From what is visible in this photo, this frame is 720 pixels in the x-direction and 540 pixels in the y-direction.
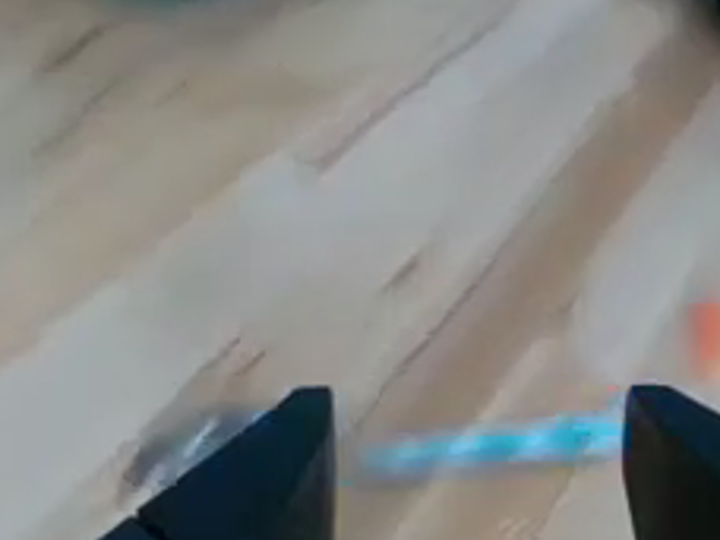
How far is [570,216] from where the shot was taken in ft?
1.551

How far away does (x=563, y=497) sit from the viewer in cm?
39.1

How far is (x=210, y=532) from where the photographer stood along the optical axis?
0.073 m

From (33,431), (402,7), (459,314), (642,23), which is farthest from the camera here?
(642,23)

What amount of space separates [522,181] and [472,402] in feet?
0.406

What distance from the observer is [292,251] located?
394mm

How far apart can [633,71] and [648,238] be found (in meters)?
0.115

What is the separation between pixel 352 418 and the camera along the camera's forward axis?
0.369m

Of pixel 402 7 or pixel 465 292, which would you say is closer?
pixel 465 292

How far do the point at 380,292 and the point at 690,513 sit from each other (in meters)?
0.316

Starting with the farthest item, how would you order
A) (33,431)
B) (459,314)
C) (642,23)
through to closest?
(642,23)
(459,314)
(33,431)

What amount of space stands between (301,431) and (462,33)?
436mm

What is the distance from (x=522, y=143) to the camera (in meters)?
0.484

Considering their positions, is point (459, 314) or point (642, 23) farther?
point (642, 23)

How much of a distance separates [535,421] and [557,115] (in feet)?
0.569

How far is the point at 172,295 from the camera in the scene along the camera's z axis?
1.188 feet

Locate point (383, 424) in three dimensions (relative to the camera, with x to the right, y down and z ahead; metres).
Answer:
(0.009, 0.056, 0.373)

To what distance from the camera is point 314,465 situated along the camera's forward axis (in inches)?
3.45

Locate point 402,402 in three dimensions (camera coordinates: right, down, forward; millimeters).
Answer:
(16, 49, 381)

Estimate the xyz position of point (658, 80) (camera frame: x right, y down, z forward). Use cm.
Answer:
(16.5, -10.5, 55.9)

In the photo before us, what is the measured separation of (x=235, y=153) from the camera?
0.407m

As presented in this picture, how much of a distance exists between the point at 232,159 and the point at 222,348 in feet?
0.276
